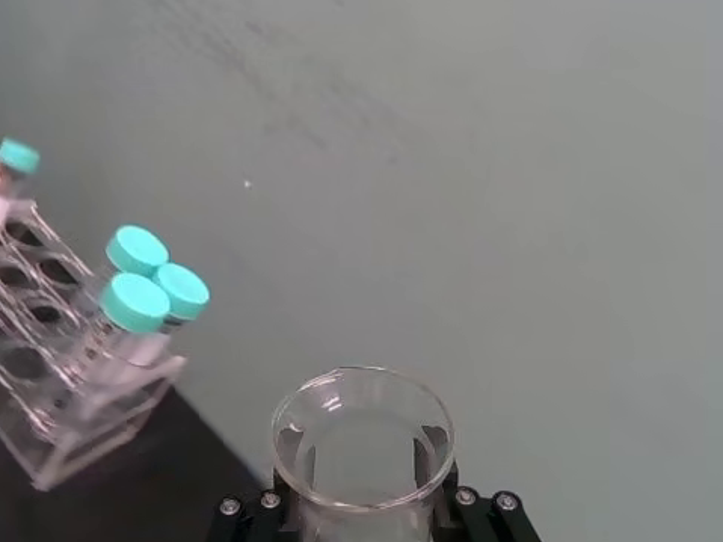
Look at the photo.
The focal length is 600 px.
Which object, the spot at (634, 384) or the spot at (175, 32), has more distance to the camera? Answer: The spot at (175, 32).
Which object, the spot at (667, 424) or the spot at (33, 255), has more distance to the camera? Answer: The spot at (667, 424).
Which object, the spot at (606, 231) or the spot at (224, 73), has more distance to the camera? Answer: The spot at (224, 73).
Let me know the depth of the spot at (548, 314). Answer: 0.622 m.
Distance between the spot at (634, 384) and the spot at (175, 32) please Answer: 0.648 m.
Calculate the distance from the spot at (224, 73) to the spot at (606, 231). Answer: 0.459 m.
